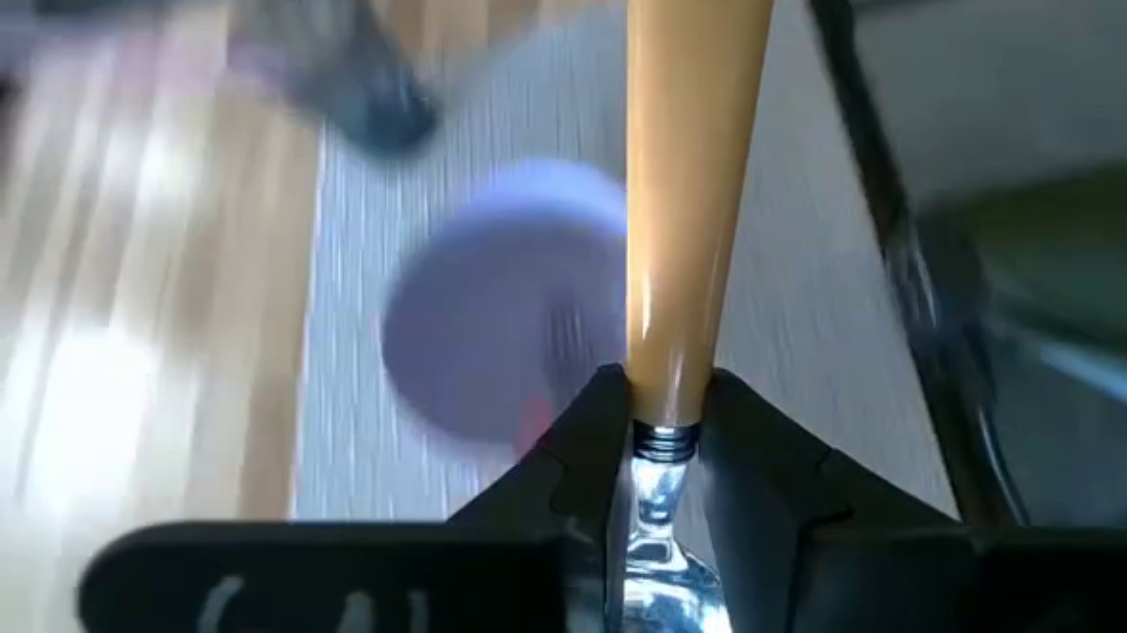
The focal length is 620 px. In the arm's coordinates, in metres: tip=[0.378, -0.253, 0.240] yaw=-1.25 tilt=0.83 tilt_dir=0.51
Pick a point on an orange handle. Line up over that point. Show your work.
Orange handle: at (693, 153)
Where the gripper would land: (674, 403)
Error right in the image ≈ 0.009 m
Error up in the image ≈ 0.022 m
Image right, in the arm's axes = (cos(yaw), sin(yaw)) = (cos(-1.25), sin(-1.25)) = (0.315, -0.949)
Image up, in the arm's axes = (-sin(yaw), cos(yaw)) = (0.949, 0.315)
Move = error right × image right + error up × image up = 0.009 × (0.315, -0.949) + 0.022 × (0.949, 0.315) = (0.024, -0.002) m
Target = tip + move = (0.378, -0.253) + (0.024, -0.002) = (0.402, -0.255) m
Length of the move = √(0.024² + (-0.002)²) = 0.024 m
Lined up before moving (within 0.02 m)? 0.024 ≥ 0.02, so no
